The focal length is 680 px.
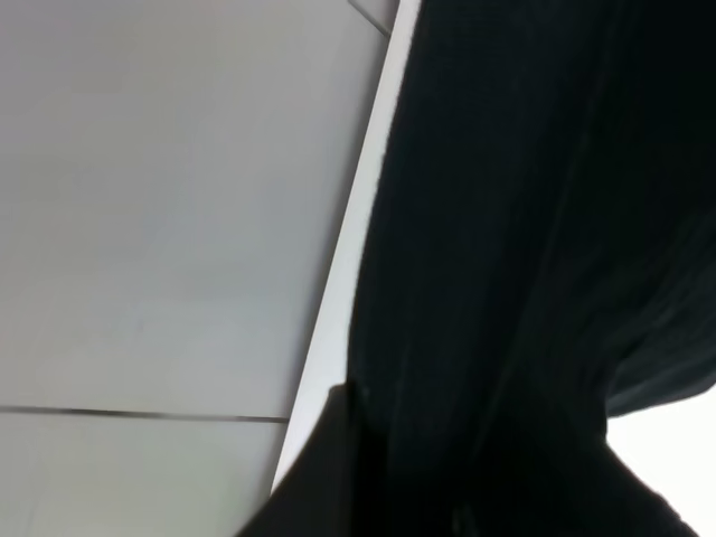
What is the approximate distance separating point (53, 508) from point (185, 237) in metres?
0.24

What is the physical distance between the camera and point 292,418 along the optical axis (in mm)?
675

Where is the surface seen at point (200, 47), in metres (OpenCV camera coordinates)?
(-0.120, -0.167, 0.528)

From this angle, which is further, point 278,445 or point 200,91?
point 278,445

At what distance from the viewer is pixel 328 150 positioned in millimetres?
666

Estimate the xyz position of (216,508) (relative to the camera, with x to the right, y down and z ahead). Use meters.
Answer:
(-0.137, 0.238, 0.669)

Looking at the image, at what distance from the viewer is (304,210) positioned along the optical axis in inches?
26.01

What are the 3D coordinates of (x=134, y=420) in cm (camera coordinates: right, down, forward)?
(-18.6, 13.0, 57.3)

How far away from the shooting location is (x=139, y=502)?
598 mm

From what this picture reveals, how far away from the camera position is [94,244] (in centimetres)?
50.7

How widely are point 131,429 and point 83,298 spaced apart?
12.9cm

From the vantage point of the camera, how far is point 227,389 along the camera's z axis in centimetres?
64.3

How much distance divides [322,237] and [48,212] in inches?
10.82

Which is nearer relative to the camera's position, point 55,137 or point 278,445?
point 55,137

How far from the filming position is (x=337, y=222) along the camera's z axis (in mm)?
695

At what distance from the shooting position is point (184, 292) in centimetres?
57.6

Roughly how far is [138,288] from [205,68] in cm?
18.1

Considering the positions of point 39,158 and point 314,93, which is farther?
point 314,93

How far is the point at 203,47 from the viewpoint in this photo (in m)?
0.53

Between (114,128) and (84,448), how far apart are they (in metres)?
0.25

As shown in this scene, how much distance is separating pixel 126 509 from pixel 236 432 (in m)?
0.12
